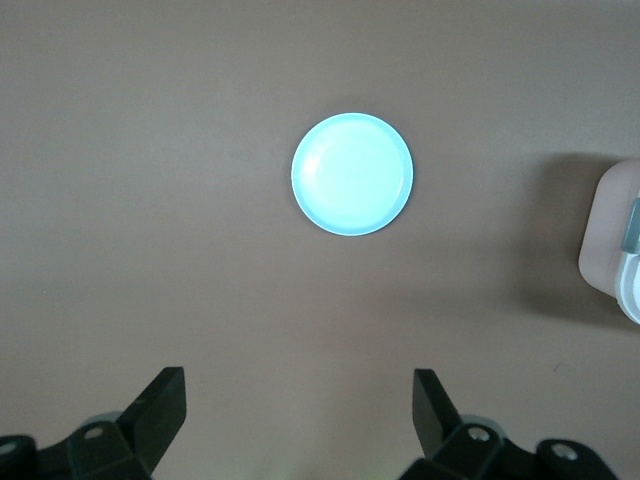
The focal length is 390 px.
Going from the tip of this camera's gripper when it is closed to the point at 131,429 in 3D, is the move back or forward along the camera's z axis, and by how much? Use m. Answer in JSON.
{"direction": "back", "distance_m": 0.051}

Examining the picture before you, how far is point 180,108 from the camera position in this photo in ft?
2.04

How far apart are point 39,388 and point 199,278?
0.38m

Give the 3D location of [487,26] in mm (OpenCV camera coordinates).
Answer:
(242, -321, 567)

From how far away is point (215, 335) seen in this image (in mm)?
669

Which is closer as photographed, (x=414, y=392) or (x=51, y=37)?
(x=414, y=392)

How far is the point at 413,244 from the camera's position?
62.0 cm

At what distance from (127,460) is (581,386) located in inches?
29.04

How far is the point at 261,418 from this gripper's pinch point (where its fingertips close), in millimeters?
584

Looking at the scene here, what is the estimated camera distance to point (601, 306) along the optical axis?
60.8 centimetres

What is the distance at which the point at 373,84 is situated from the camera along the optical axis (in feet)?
1.94

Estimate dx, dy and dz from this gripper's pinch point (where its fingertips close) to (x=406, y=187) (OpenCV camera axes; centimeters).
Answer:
(13.8, -14.9, 43.0)

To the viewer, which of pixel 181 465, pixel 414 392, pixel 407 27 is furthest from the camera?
pixel 181 465

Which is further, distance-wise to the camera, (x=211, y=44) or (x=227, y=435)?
(x=227, y=435)

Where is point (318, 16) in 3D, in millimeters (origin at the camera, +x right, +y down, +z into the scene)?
(-7, -346, 585)

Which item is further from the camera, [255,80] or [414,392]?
[255,80]

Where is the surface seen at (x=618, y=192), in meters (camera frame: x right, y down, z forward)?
(0.391, -0.069, 0.509)

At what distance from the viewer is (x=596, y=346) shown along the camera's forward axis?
617mm

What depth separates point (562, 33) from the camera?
560 millimetres

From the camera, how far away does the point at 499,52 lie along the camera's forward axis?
57.0 cm

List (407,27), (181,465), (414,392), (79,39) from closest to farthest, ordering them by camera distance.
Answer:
(414,392) < (407,27) < (79,39) < (181,465)

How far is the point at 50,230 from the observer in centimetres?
66.8

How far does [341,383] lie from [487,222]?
359 mm

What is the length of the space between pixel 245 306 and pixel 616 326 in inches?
23.62

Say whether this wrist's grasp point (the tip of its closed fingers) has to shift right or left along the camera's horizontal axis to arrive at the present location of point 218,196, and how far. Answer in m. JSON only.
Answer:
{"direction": "left", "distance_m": 0.161}

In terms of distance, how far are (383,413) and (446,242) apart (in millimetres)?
312

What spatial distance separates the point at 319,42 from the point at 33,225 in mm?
576
